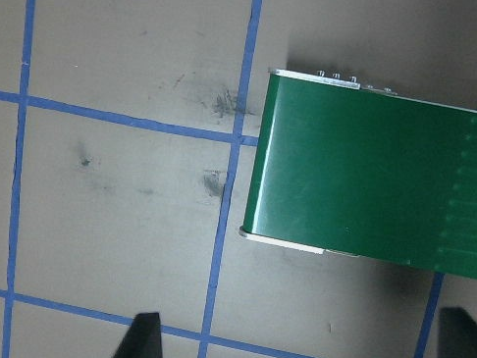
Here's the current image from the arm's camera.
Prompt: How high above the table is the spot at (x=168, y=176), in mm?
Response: About 0 millimeters

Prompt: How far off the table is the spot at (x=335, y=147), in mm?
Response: About 71 millimeters

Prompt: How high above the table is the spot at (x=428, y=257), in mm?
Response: About 72 millimeters

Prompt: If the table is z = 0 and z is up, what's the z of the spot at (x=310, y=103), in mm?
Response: About 72 millimeters

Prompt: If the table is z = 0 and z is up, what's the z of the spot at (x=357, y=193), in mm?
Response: About 71 millimeters

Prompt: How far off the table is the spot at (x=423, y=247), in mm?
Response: About 72 millimeters

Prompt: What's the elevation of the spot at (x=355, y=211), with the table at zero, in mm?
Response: About 72 millimeters

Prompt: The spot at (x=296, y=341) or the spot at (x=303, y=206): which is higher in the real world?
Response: The spot at (x=303, y=206)

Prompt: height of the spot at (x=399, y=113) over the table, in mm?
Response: About 71 millimeters

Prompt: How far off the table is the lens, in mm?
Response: About 478 millimeters

